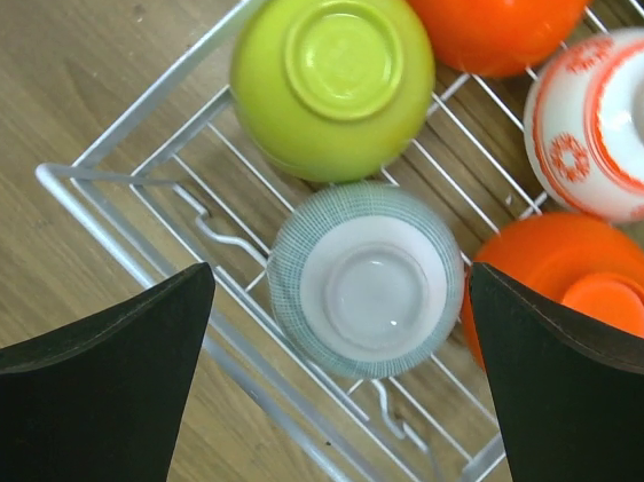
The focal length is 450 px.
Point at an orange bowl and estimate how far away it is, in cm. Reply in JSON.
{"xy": [576, 260], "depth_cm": 22.0}
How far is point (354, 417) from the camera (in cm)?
30.5
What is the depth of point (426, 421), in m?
0.31
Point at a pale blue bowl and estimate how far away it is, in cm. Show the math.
Position in the image: (383, 211)
Endpoints: (295, 210), (435, 349)
Size in pixels = √((435 - 295)² + (349 - 210)²) = 197 px
Actual size ≈ 10.2 cm
Depth = focal length · actual size / size in pixels = 450 · 10.2 / 197 = 23.3 cm
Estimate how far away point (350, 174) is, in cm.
23.5
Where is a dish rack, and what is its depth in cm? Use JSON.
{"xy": [185, 206], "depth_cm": 29.7}
